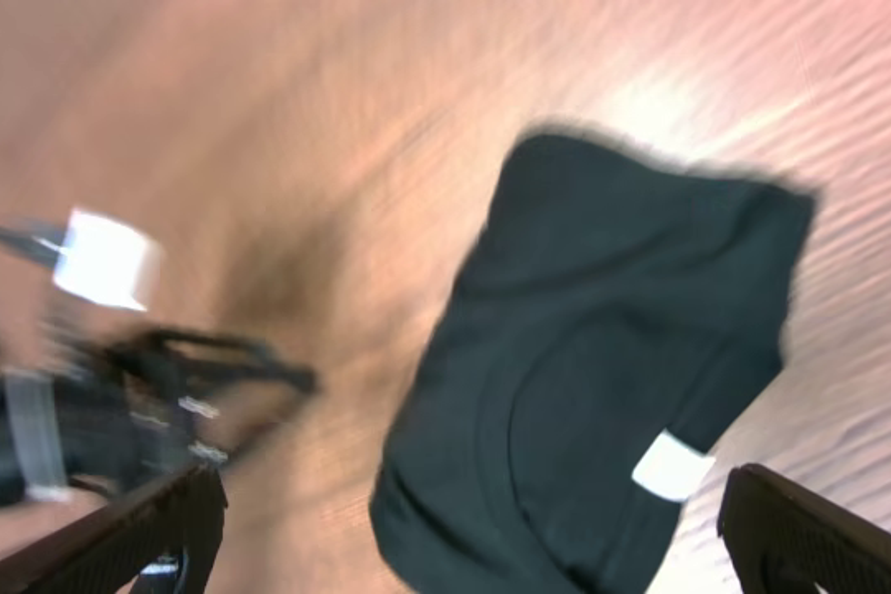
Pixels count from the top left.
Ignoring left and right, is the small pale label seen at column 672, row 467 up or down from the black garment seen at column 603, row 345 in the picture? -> down
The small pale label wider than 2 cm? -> yes
